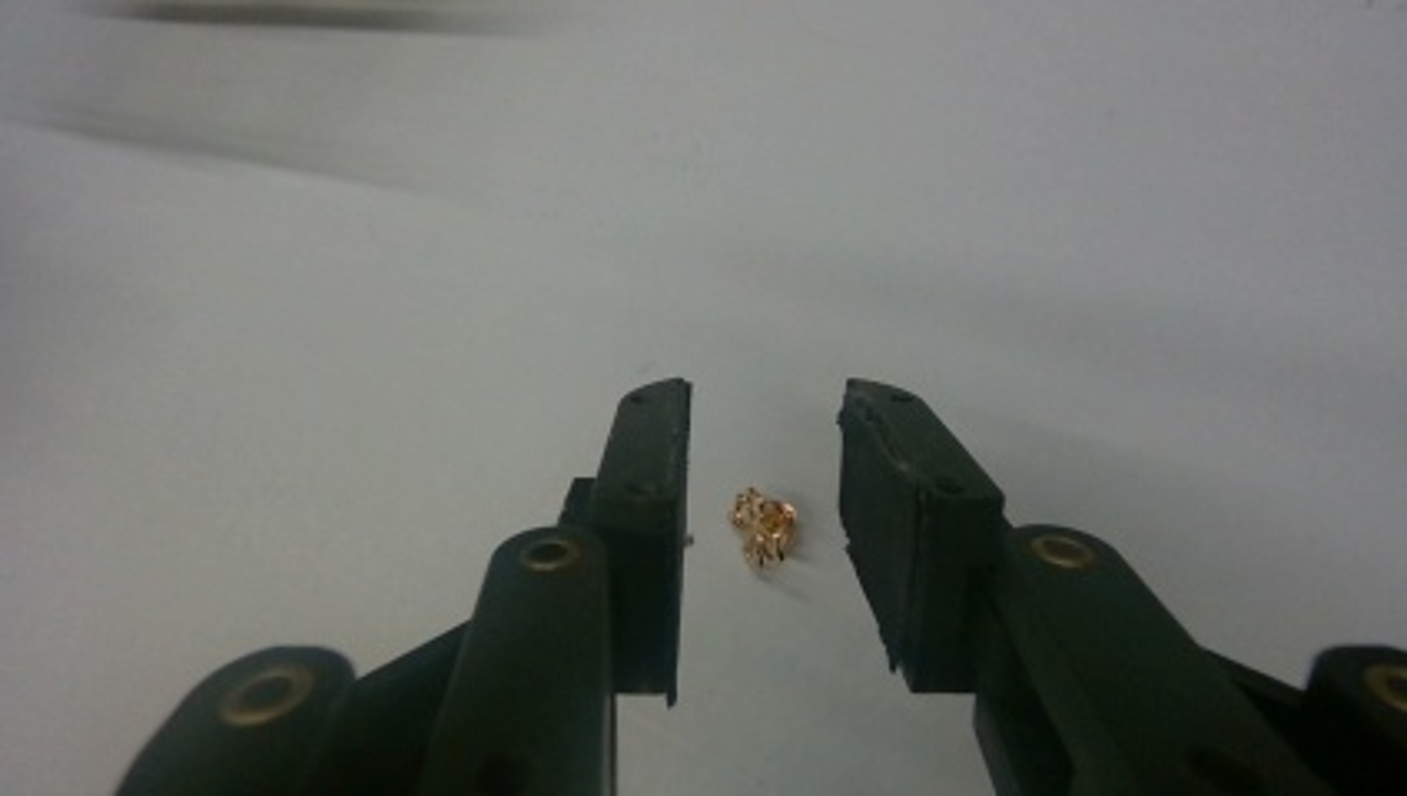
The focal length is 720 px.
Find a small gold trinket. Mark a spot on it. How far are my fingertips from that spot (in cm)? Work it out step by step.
Where the fingertips would meet: at (759, 439), depth ≈ 11.2 cm
Small gold trinket: at (761, 529), depth ≈ 16.2 cm
Forward = object depth - fingertip depth = 16.2 - 11.2 = 5.0 cm
Right of the fingertips ≈ 0.4 cm
Down from the fingertips ≈ 2.3 cm
Total distance = sqrt(forward^2 + right^2 + down^2) = sqrt(5.0^2 + 0.4^2 + 2.3^2) = 5.5 cm
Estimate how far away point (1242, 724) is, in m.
0.05
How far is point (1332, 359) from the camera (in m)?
0.14
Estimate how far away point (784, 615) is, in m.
0.16
